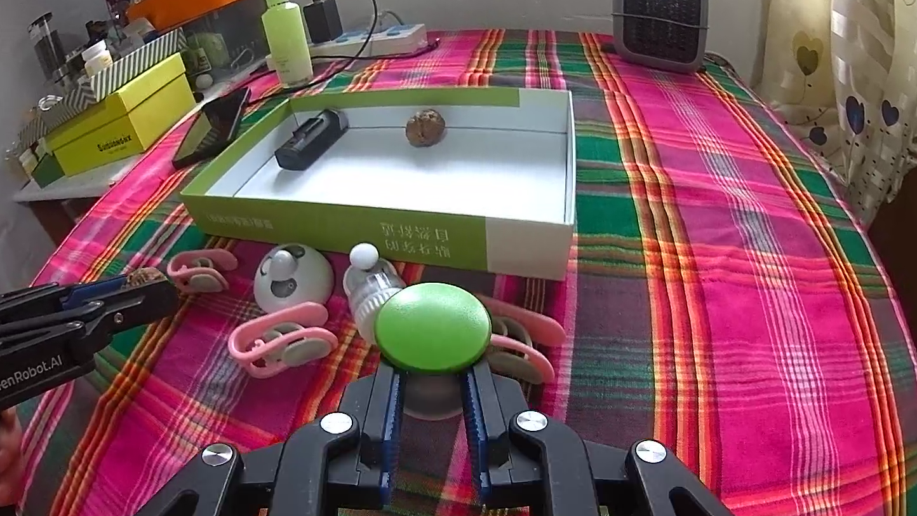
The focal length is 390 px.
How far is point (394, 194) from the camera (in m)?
0.246
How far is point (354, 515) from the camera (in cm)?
11.5
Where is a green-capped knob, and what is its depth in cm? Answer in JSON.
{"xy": [432, 328], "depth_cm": 10.8}
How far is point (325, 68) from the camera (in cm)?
49.4
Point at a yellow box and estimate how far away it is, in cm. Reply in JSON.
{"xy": [129, 119], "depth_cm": 38.8}
